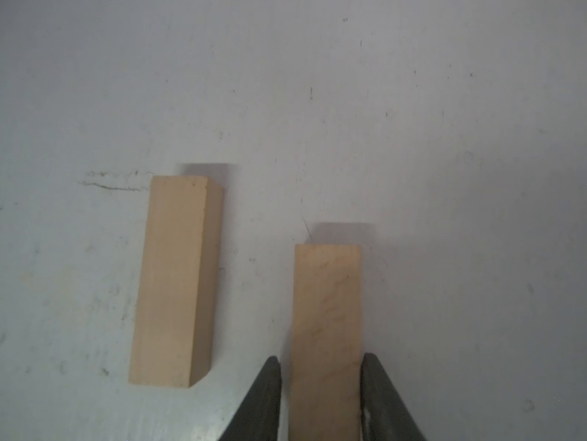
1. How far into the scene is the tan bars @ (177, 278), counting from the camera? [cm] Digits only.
9.2
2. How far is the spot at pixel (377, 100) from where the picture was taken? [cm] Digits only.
11.1
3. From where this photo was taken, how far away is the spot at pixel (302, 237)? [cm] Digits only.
10.4
